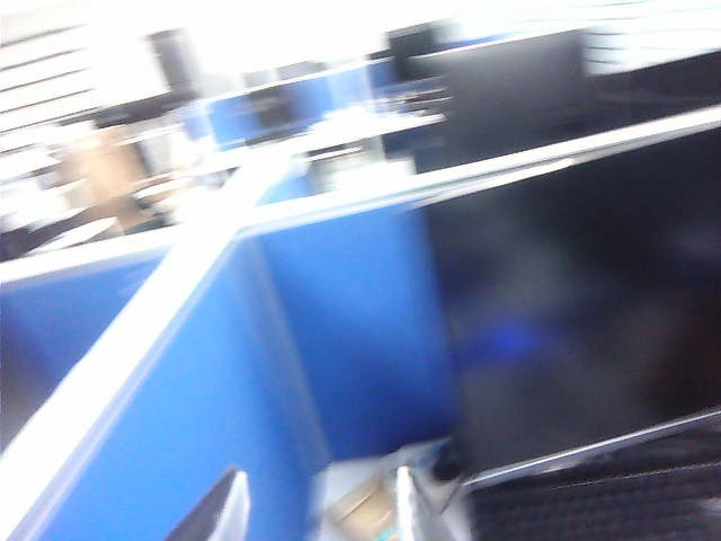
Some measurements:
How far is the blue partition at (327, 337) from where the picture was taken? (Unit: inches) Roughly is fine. approx. 30 inches
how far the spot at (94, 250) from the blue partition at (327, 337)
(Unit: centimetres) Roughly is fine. approx. 35 centimetres
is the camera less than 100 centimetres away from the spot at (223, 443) yes
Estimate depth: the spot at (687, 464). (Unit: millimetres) approx. 676 millimetres
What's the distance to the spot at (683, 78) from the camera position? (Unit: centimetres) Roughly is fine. approx. 81 centimetres
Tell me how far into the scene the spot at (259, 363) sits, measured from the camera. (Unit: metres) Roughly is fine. approx. 0.71 metres
